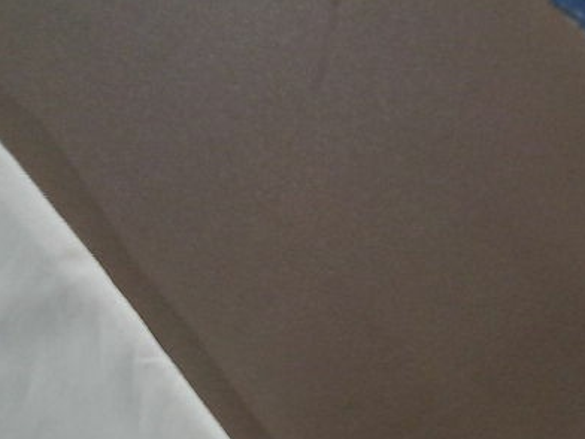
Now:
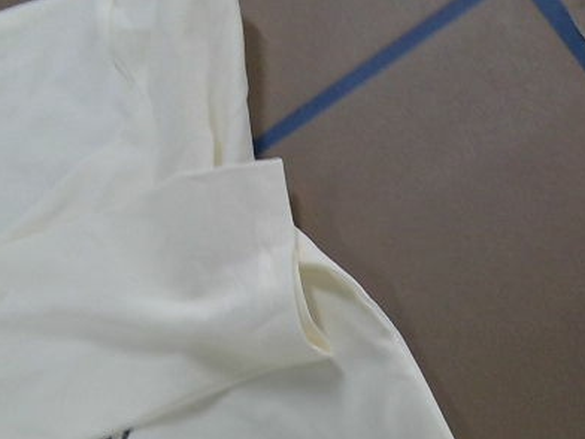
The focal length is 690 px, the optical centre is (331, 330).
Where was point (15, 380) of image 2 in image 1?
out of view
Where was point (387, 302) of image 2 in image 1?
out of view
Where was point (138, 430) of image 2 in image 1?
out of view
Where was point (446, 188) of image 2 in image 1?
out of view
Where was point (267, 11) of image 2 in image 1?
out of view
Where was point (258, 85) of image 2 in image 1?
out of view
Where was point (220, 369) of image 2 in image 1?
out of view
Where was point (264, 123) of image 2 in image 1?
out of view
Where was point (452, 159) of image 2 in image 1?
out of view
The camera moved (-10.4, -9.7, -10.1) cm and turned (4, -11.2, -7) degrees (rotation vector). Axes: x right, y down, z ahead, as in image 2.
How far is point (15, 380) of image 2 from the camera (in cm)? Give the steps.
In image 1: out of view, so can't triangulate
Depth ≈ 36.6 cm
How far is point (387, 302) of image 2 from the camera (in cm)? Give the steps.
In image 1: out of view, so can't triangulate
Depth ≈ 32.6 cm
